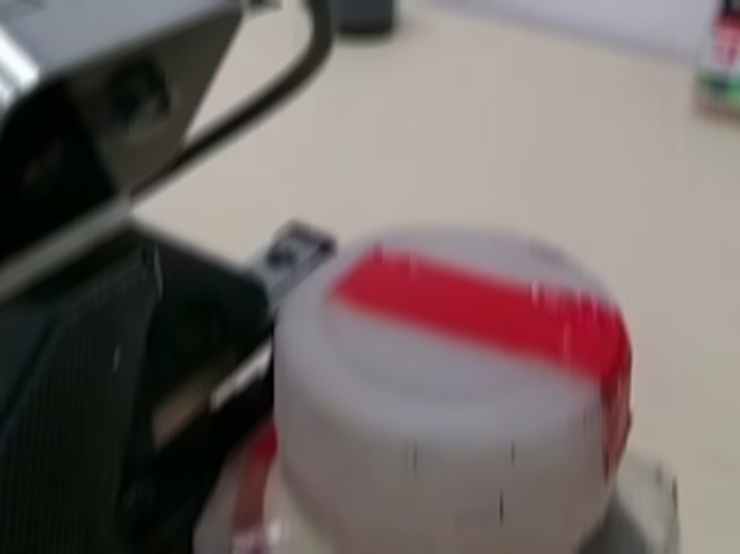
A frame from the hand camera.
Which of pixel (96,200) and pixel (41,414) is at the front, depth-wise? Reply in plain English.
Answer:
Pixel (41,414), it seems.
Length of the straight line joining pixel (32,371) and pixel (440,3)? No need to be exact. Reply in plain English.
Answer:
Roughly 688 mm.
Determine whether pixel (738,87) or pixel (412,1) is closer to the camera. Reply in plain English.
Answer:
Pixel (738,87), I think.
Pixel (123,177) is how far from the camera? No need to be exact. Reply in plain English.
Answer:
Approximately 132 mm.
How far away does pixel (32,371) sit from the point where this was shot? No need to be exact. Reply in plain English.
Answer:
It's roughly 72 mm from the lens.
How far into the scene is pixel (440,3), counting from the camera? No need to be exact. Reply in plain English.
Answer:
Around 714 mm.
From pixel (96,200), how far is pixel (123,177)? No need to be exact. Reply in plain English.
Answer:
I'd say 5 mm.
